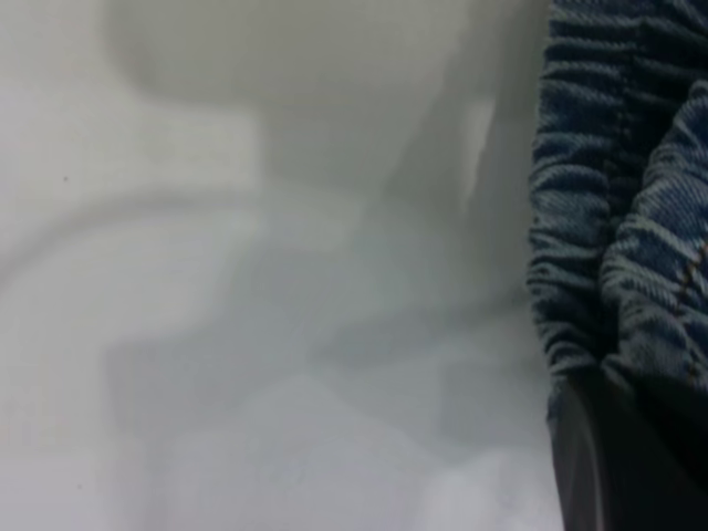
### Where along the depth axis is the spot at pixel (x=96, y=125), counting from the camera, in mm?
around 148 mm

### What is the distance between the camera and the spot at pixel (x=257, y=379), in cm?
around 15.9 cm

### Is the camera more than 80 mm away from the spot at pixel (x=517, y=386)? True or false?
true

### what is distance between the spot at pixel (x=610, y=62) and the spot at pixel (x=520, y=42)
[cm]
around 2.2 cm

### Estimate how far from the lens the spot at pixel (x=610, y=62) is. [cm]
around 14.5 cm

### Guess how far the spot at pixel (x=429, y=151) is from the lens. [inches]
around 6.2 in

